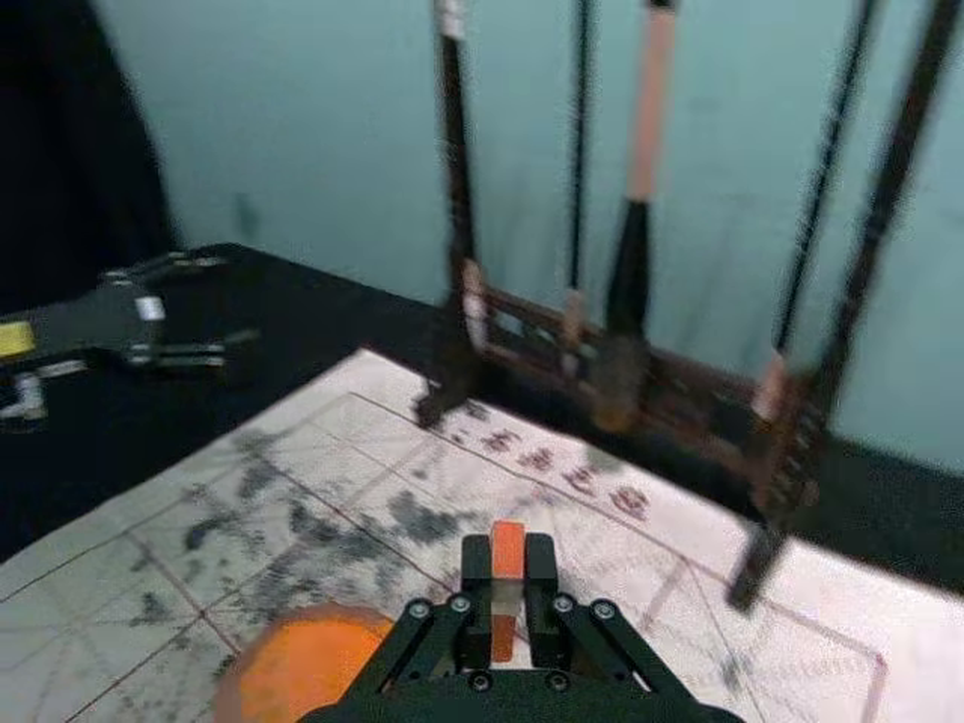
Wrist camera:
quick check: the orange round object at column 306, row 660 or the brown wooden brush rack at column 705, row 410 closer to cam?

The orange round object

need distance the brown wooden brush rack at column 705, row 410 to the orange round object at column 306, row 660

24.9 centimetres

